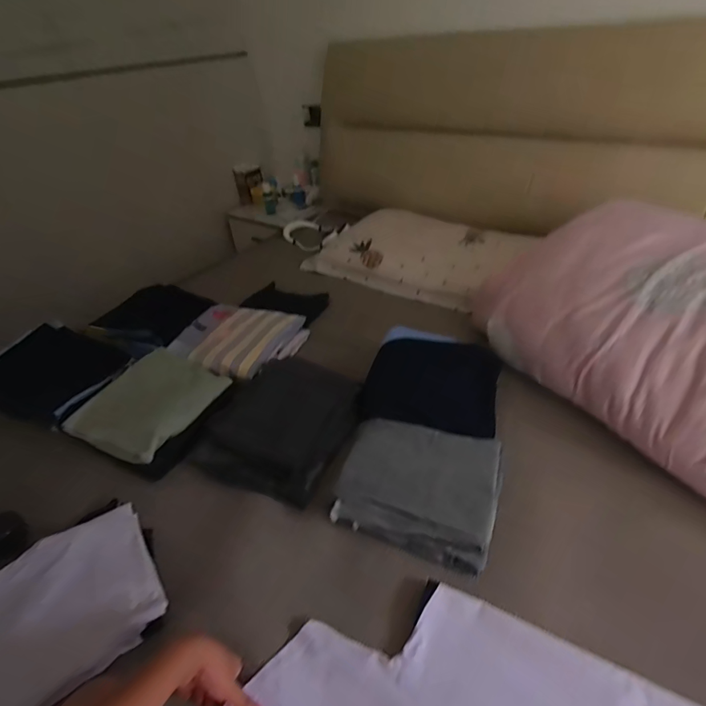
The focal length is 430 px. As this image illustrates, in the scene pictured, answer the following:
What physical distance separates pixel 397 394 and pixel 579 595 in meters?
0.511

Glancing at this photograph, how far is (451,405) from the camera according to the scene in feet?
3.380

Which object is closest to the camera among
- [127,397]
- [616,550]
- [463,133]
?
[616,550]

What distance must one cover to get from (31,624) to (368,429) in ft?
1.815

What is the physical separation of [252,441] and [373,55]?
1390mm

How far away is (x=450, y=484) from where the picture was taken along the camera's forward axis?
2.360ft

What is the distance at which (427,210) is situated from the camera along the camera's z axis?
182.2 cm

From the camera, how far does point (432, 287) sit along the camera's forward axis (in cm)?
125.8

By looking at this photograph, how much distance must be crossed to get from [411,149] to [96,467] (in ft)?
4.982

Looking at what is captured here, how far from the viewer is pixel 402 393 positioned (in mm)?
1003

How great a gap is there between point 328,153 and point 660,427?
142.6 cm

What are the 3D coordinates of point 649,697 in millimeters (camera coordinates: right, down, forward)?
(340, 396, 496)

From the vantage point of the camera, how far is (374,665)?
21.35 inches

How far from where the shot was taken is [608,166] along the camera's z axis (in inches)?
57.43

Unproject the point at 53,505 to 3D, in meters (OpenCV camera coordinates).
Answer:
(-0.633, 0.323, 0.912)

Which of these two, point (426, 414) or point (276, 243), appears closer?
point (426, 414)

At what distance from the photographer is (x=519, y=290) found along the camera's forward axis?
91.4 centimetres

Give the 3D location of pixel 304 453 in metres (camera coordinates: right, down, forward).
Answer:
(-0.085, 0.178, 0.764)

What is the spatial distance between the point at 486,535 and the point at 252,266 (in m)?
1.106

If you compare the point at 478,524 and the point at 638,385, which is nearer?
the point at 478,524

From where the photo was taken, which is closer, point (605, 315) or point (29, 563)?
point (29, 563)

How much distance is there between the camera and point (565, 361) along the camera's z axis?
82.4 cm

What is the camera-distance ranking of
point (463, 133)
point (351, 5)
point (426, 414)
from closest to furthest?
1. point (426, 414)
2. point (351, 5)
3. point (463, 133)
